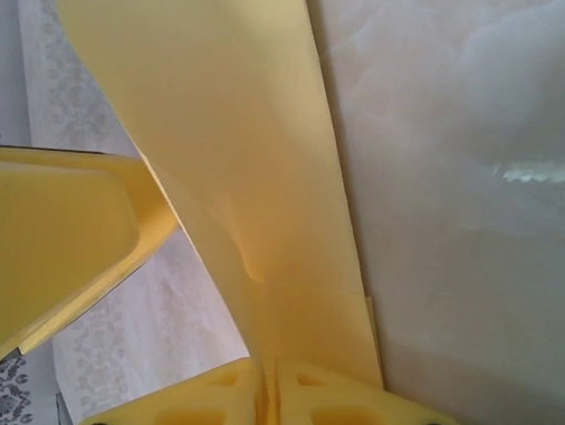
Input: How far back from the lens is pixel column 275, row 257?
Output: 10.0 cm
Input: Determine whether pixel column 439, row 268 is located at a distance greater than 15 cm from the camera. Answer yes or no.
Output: No
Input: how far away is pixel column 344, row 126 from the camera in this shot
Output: 8.5 cm
